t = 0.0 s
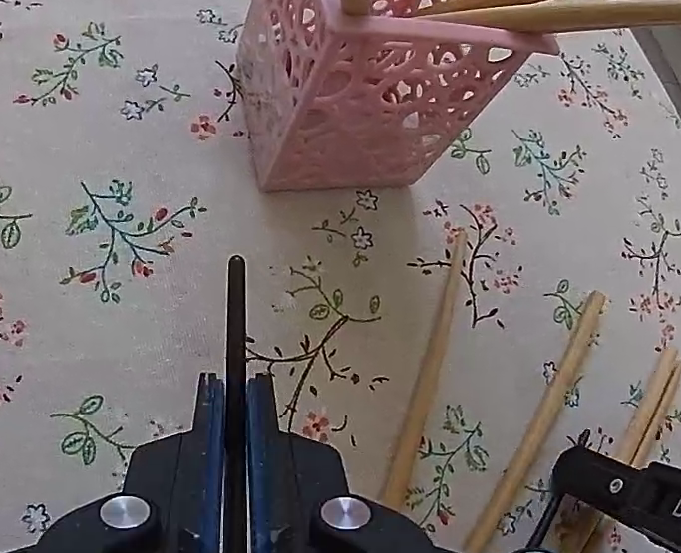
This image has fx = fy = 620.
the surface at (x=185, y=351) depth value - 20.0 cm
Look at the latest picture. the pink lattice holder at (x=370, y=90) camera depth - 18.1 cm
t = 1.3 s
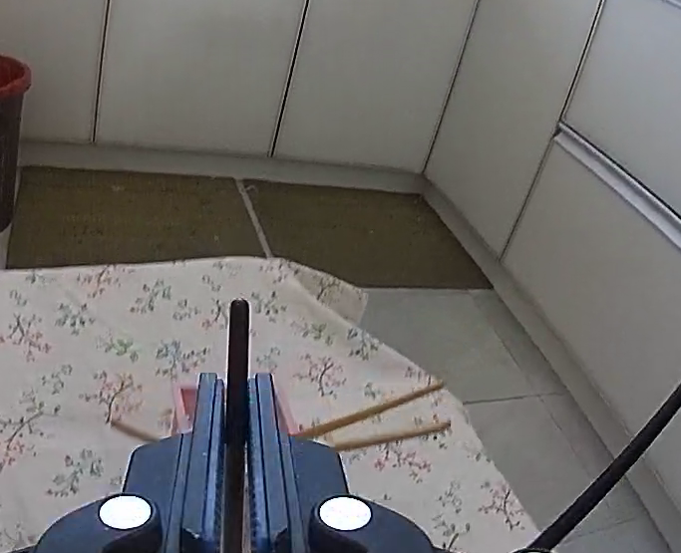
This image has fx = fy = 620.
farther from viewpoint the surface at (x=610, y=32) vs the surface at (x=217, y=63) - The surface at (x=217, y=63)
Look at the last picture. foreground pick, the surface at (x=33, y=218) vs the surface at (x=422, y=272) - The surface at (x=33, y=218)
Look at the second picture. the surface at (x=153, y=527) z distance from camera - 7.4 cm
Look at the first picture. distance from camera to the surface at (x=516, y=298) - 25.4 cm
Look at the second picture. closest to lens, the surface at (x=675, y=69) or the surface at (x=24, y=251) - The surface at (x=675, y=69)
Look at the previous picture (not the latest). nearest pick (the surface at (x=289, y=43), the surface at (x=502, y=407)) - The surface at (x=289, y=43)
